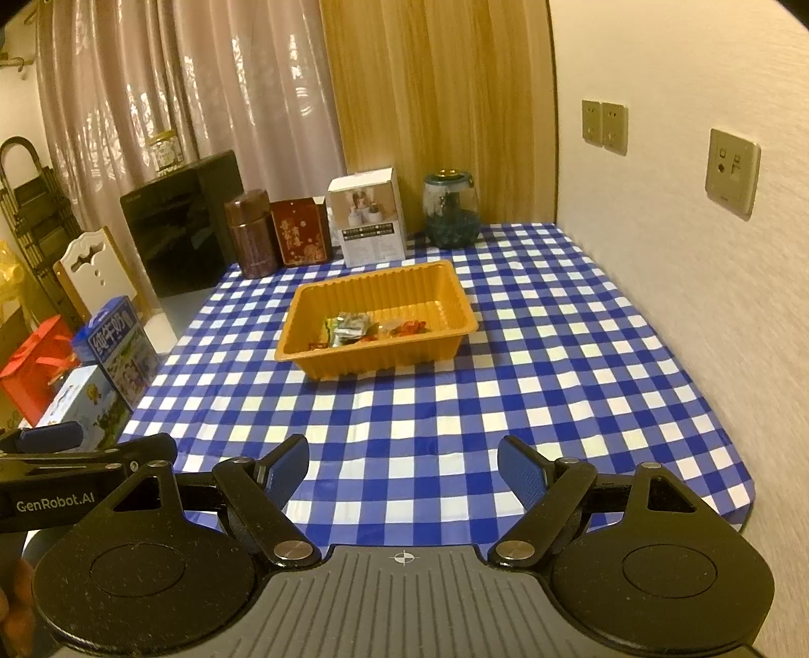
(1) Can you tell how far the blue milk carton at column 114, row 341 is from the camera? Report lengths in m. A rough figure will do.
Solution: Approximately 0.86 m.
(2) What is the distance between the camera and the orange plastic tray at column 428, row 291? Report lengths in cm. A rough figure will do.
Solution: It's roughly 65 cm from the lens.
